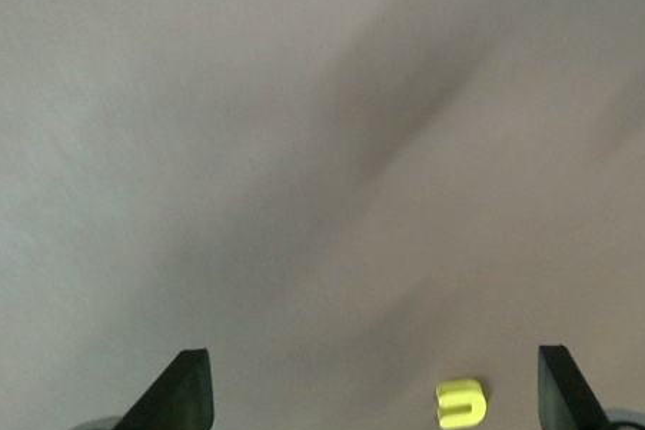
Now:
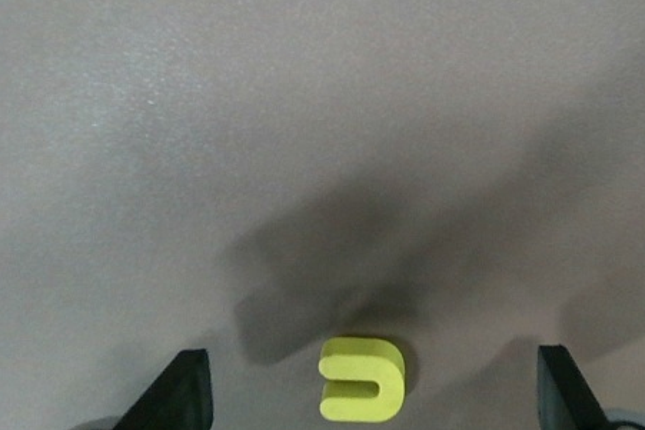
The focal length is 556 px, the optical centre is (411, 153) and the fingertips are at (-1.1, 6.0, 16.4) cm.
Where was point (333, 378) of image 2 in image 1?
[447, 405]
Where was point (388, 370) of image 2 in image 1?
[476, 396]
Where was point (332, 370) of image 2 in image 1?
[446, 401]
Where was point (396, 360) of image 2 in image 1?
[479, 389]
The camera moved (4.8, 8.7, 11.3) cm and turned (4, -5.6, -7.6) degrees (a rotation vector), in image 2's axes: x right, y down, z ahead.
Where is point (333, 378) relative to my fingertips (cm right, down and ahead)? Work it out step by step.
Match in image 1: (447, 405)
Lens distortion: small
Without the rotation = (447, 405) rotated by (-4, 5.6, 7.6) degrees = (466, 462)
Parallax in x = 466 − 333 = 133 px
Pixels from centre = 466 − 411 = 55 px
Depth = (focal length × move right − pixels from centre × move ahead) / parallax = (556 × 4.8 − 55 × 11.3) / 133 = (2668.8 − 621.5) / 133 = 2047.3 / 133 = 15.4 cm
Right of the camera = (x − centre x) × depth / focal length = (333 − 411) × 15.4 / 556 = -2.2 cm
Down from the camera = (y − centre y) × depth / focal length = (378 − 153) × 15.4 / 556 = 6.2 cm
From the fingertips = (right, down, depth) − fingertips = (-2.2, 6.2, 15.4) − (-1.1, 6.0, 16.4) = (-1.1, 0.2, -1.0) cm
Is that point where the fingertips would close? yes
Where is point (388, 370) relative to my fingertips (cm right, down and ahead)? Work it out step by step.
Match in image 1: (476, 396)
Lens distortion: small
Without the rotation = (476, 396) rotated by (-4, 5.6, 7.6) degrees = (498, 458)
Parallax in x = 498 − 388 = 110 px
Pixels from centre = 498 − 411 = 87 px
Depth = (focal length × move right − pixels from centre × move ahead) / parallax = (556 × 4.8 − 87 × 11.3) / 110 = (2668.8 − 983.1) / 110 = 1685.7 / 110 = 15.3 cm
Right of the camera = (x − centre x) × depth / focal length = (388 − 411) × 15.3 / 556 = -0.6 cm
Down from the camera = (y − centre y) × depth / focal length = (370 − 153) × 15.3 / 556 = 6.0 cm
From the fingertips = (right, down, depth) − fingertips = (-0.6, 6.0, 15.3) − (-1.1, 6.0, 16.4) = (0.5, 0.0, -1.1) cm
Is that point where the fingertips would close? yes
